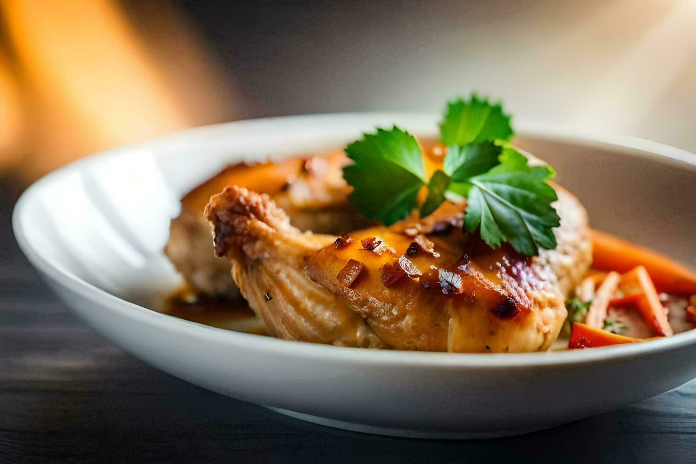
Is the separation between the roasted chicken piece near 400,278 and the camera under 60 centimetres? Yes
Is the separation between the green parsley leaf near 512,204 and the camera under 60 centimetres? Yes
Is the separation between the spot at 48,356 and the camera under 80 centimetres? Yes
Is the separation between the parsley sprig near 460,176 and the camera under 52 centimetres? Yes
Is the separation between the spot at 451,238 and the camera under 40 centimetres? Yes
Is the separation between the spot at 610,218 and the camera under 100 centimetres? Yes
